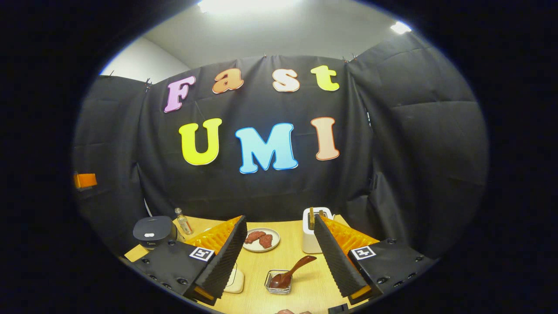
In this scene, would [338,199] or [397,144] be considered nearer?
[397,144]

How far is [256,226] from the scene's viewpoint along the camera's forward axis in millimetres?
734

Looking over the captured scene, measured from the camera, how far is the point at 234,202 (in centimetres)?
88.1

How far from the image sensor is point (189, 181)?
2.759 feet

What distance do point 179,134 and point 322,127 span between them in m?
1.029

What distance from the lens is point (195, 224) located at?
727 mm

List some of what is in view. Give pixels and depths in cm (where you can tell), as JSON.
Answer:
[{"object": "white toaster", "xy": [312, 235]}, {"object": "dark wooden spoon", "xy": [293, 270]}, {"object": "small bottle", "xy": [184, 221], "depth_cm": 58.8}, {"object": "small glass dish", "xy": [279, 285]}]

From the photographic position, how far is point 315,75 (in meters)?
0.902

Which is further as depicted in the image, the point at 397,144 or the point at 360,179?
the point at 360,179

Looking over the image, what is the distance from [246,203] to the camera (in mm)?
881

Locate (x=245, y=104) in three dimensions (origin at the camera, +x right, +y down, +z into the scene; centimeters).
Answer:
(-23.0, -42.5, 85.3)

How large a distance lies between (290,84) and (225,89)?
18.98 inches

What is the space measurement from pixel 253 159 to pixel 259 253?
613 mm

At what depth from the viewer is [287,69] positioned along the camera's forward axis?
887mm

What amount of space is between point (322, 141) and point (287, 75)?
2.077 ft

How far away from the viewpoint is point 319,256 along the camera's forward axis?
42.5cm

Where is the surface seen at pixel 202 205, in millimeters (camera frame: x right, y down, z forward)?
(-565, 378, 864)

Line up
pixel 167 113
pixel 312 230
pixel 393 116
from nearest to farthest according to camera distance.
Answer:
pixel 312 230
pixel 393 116
pixel 167 113
